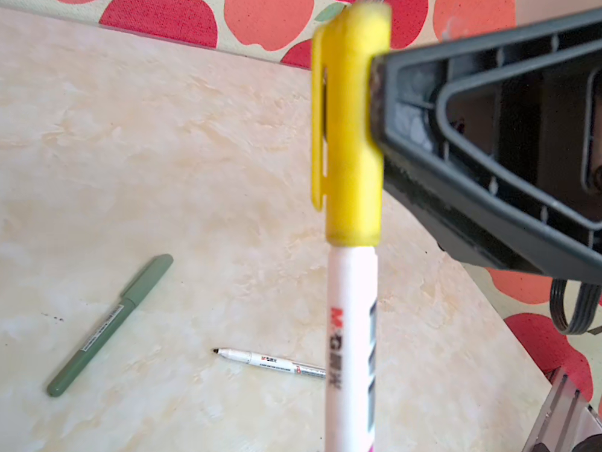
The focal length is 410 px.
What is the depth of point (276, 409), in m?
0.358
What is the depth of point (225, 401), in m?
0.336
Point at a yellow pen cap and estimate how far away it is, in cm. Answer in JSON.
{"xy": [353, 37], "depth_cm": 7.0}
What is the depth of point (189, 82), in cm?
56.4
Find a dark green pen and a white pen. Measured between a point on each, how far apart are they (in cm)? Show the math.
Dark green pen: at (140, 286), depth ~ 34.0 cm
White pen: at (256, 359), depth ~ 36.7 cm
Difference in the image plane ~ 11.2 cm
Depth difference = 36.7 - 34.0 = 2.7 cm
Straight-line distance = sqrt(difference in the image plane**2 + depth difference**2) = sqrt(11.2**2 + 2.7**2) = 11.5 cm
